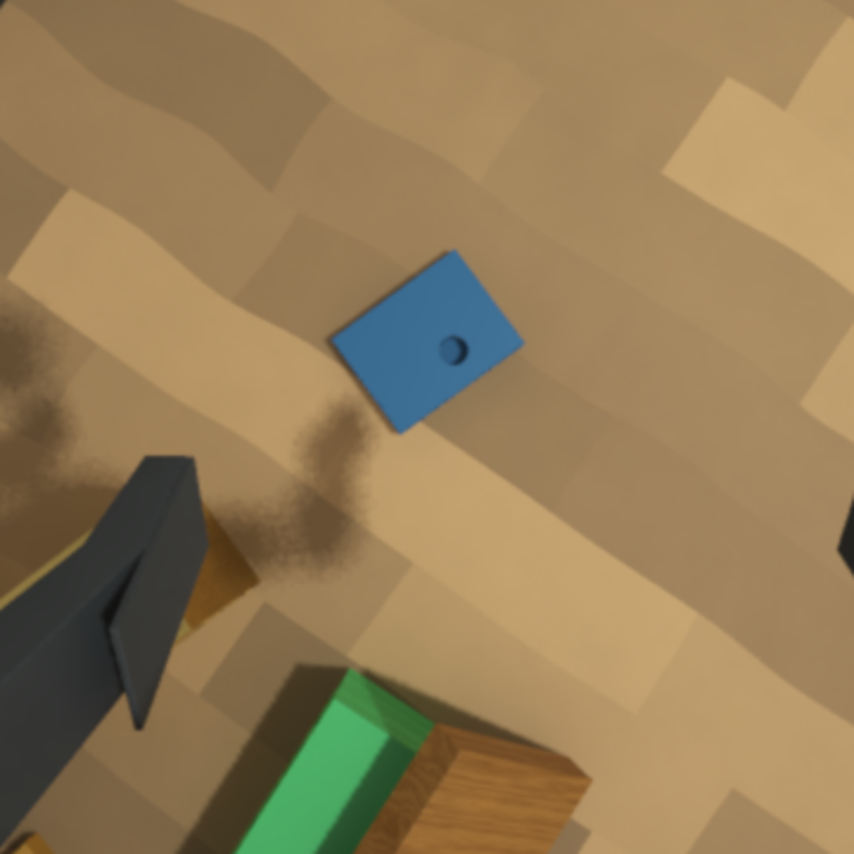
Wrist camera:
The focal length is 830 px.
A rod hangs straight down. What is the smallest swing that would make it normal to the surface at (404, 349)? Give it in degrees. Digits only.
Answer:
0
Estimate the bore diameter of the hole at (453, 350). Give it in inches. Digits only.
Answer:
0.5
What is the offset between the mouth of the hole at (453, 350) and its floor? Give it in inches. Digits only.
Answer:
0.3
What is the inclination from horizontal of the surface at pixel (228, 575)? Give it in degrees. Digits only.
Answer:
90
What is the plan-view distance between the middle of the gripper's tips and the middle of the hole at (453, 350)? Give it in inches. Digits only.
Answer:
2.1
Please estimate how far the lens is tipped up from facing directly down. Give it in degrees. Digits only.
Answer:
3
